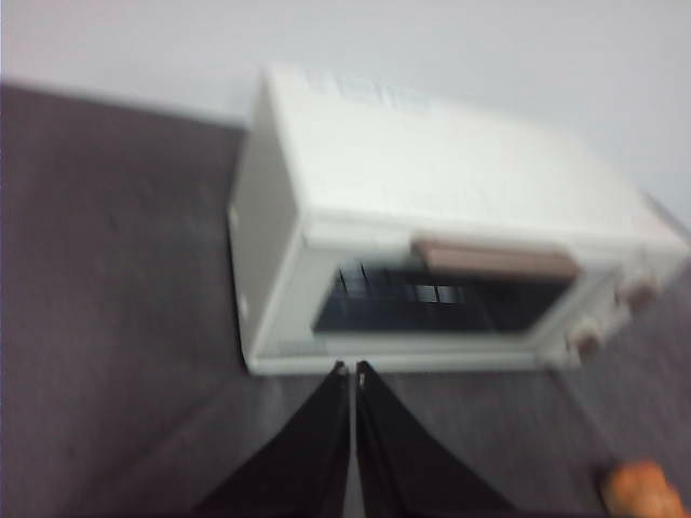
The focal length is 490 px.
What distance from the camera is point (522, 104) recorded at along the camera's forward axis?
2.559 feet

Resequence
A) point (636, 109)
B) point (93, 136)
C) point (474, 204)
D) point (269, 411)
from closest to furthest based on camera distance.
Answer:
point (474, 204)
point (269, 411)
point (93, 136)
point (636, 109)

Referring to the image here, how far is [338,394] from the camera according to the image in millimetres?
99

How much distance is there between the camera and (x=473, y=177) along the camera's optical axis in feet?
1.259

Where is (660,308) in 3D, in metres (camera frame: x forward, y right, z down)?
(0.743, 0.462, 0.073)

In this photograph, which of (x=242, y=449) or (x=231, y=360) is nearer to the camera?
(x=242, y=449)

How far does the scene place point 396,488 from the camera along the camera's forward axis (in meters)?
0.070

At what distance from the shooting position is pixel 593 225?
1.272 feet

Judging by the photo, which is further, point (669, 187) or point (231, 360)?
point (669, 187)

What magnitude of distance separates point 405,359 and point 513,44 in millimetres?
513

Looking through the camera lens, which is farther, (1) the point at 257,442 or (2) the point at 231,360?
(2) the point at 231,360

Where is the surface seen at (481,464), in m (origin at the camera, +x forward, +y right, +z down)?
(0.436, 0.113, 0.182)

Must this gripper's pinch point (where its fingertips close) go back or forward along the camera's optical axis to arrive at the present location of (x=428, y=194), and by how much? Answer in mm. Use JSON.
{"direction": "forward", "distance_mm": 207}

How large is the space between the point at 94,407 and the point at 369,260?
23.0cm

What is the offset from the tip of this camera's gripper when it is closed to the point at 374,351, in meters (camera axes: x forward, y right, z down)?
(0.299, 0.018, 0.054)

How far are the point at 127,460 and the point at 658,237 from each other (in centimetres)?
44.5

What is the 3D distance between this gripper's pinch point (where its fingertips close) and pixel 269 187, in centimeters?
25.3

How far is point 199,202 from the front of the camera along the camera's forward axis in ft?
1.863

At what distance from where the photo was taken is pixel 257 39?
651 mm

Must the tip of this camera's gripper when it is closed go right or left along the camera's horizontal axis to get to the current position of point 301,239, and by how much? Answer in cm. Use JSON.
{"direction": "left", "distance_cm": 3.2}

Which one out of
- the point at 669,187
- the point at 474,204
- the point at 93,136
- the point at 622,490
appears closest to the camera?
the point at 474,204

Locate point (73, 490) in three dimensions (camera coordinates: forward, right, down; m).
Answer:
(0.319, -0.182, 0.150)

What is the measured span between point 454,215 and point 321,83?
0.184 meters

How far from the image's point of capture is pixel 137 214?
520 millimetres

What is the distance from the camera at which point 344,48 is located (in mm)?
679

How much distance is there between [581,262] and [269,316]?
9.92 inches

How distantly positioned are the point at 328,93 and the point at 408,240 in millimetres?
167
